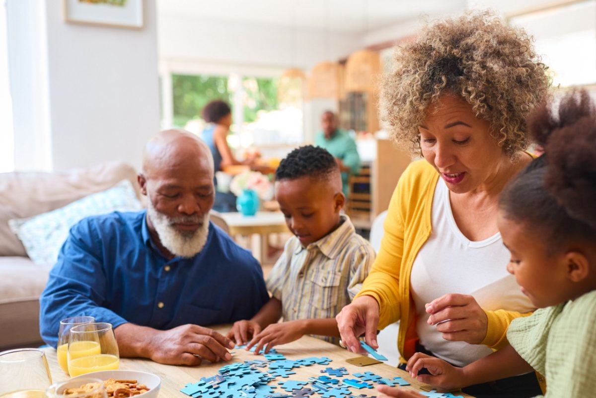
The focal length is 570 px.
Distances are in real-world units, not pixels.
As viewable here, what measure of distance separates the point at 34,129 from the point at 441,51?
330 centimetres

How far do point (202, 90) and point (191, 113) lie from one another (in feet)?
1.46

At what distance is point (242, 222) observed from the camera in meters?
4.38

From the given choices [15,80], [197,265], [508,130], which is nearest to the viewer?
[508,130]

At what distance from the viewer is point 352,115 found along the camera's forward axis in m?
10.9

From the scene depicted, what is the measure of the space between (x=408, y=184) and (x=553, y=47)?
541cm

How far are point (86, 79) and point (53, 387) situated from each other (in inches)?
128

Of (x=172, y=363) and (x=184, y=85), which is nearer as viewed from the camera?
(x=172, y=363)

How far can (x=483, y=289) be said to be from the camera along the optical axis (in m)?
1.41

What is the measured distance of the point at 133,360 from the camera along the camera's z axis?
1.47 meters

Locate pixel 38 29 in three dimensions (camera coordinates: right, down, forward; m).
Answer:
(-1.71, -1.12, 3.79)

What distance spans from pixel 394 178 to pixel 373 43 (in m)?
5.27

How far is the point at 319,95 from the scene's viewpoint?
8523 millimetres

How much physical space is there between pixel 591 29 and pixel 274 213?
3.75m

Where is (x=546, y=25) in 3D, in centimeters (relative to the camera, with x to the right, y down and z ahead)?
(262, -183, 607)

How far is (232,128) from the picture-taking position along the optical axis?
10.2 meters

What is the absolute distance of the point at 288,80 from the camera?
907 centimetres

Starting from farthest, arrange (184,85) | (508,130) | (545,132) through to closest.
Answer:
(184,85), (508,130), (545,132)

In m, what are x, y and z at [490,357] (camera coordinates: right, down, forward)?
(0.43, 0.35, 1.28)

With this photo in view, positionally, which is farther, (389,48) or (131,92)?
(389,48)

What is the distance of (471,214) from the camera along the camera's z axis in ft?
4.93

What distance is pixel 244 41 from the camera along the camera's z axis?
9953 millimetres

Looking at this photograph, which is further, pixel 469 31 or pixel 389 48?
pixel 389 48
